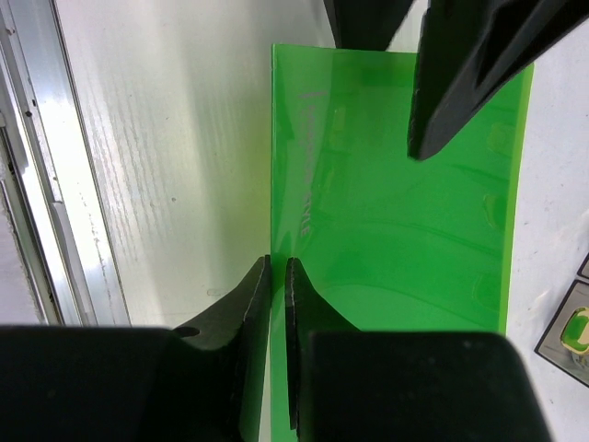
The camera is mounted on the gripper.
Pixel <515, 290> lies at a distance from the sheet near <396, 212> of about 209 mm.
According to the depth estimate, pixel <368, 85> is 138 mm from the camera.
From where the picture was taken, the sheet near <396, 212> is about 169 mm away.
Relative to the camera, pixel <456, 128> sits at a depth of 134 mm.
